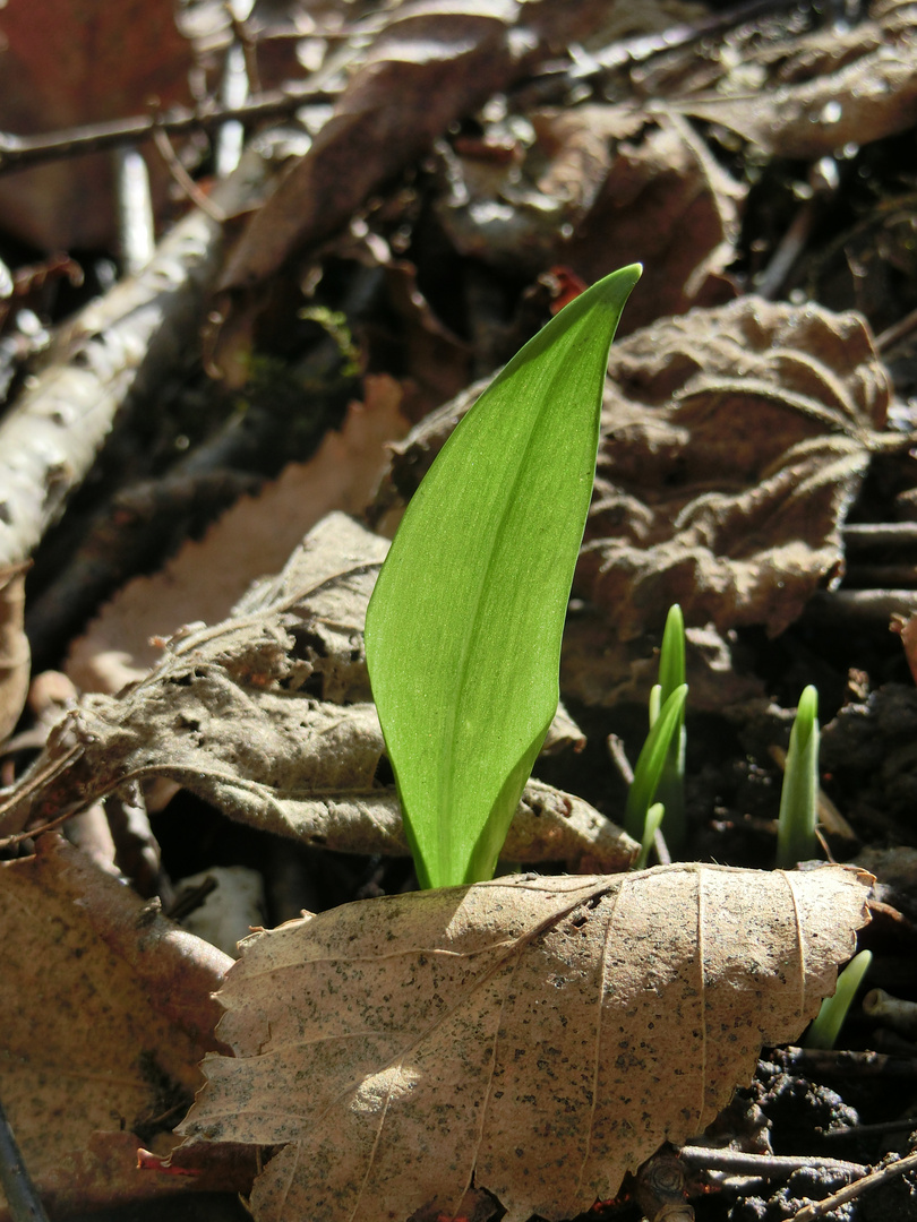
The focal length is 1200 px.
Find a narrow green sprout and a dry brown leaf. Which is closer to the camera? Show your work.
Narrow green sprout: at (488, 592), depth: about 12.0 cm
Dry brown leaf: at (281, 723), depth: about 15.5 cm
Depths: 12.0 < 15.5
Closer to the camera: narrow green sprout
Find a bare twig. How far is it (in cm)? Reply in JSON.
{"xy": [764, 1162], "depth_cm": 12.8}
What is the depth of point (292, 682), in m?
0.161
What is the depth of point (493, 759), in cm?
12.9
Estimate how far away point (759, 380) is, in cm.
20.4
